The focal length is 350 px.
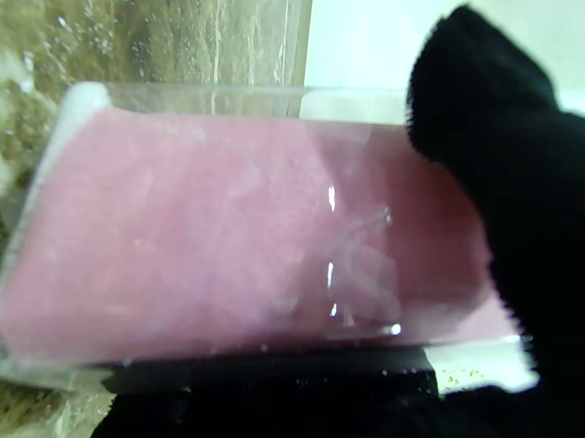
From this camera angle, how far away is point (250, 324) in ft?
0.229

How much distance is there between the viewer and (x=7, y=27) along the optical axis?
0.277 feet

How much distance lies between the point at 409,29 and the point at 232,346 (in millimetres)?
571

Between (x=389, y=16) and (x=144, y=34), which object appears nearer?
(x=144, y=34)

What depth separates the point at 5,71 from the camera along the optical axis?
85 millimetres

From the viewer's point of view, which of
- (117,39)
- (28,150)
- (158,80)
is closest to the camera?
(28,150)

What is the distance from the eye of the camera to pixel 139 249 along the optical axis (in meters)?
0.076

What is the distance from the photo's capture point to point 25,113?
9.1 centimetres

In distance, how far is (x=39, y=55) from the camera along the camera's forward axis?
0.305 ft

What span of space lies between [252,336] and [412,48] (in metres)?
0.550

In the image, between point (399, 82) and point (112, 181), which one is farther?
point (399, 82)

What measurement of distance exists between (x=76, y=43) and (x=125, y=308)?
8.2 cm

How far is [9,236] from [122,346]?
46 mm

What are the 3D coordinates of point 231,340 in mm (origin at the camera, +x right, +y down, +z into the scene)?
(-12, 24, 70)

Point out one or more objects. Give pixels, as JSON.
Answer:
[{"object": "pink-filled seasoning bottle", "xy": [226, 235]}]

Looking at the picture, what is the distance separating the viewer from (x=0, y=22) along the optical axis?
0.271 ft

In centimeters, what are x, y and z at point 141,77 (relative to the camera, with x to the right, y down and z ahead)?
(-5.7, -5.4, 13.5)

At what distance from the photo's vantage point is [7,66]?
0.281 feet
